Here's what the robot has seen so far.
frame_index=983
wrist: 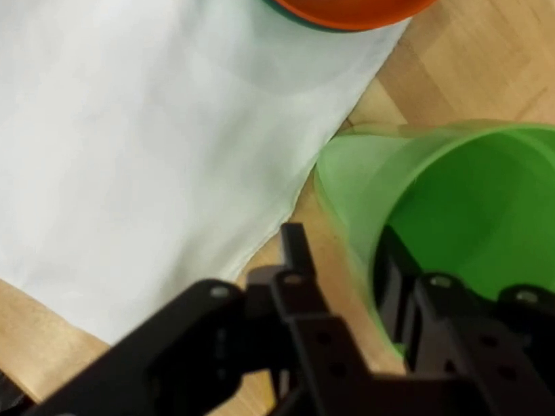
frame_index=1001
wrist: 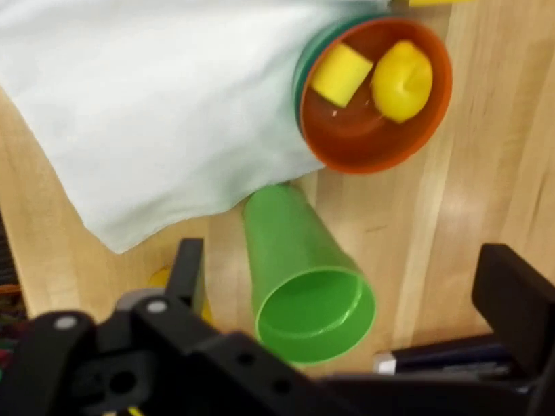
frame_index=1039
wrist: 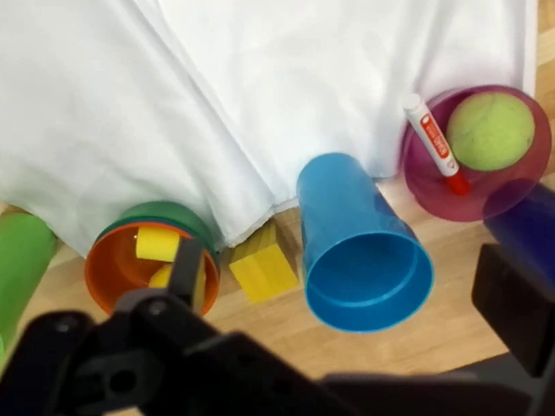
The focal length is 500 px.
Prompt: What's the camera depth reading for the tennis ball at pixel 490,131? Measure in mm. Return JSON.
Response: {"answer_mm": 391}

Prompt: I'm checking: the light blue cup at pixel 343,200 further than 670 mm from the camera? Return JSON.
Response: {"answer": false}

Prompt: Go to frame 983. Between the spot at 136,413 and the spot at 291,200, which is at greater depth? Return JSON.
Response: {"answer": "spot at 291,200"}

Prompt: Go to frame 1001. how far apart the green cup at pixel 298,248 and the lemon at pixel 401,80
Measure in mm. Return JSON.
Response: {"answer_mm": 150}

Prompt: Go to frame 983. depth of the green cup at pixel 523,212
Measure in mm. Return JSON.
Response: {"answer_mm": 209}

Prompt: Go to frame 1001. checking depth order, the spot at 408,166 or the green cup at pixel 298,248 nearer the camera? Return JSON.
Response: {"answer": "green cup at pixel 298,248"}

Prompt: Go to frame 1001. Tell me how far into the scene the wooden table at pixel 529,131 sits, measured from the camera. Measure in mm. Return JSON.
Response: {"answer_mm": 499}

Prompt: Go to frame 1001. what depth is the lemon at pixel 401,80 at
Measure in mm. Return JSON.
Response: {"answer_mm": 384}

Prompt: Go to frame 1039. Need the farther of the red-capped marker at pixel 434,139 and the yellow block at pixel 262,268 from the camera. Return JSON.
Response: {"answer": "yellow block"}

